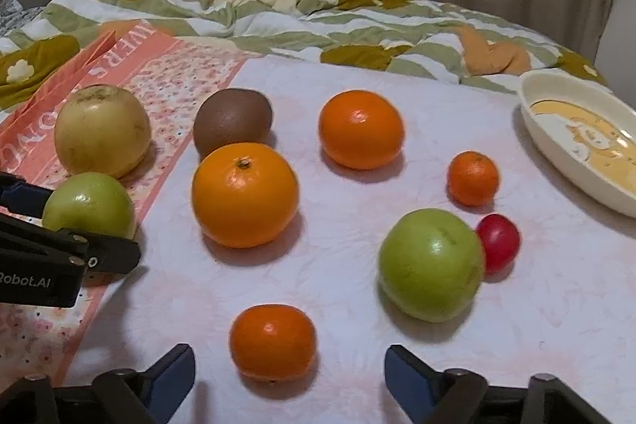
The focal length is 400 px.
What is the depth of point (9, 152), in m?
0.280
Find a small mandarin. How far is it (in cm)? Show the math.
Position in the image: (273, 347)
Edge pixels: (228, 343), (317, 343)
Span in the image = 317 - 228 = 89 px
Physical span ≈ 3.7 cm
Depth = focal length × physical span / span in the image = 400 × 3.7 / 89 = 16.6 cm
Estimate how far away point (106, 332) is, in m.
0.193
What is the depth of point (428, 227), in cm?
17.3
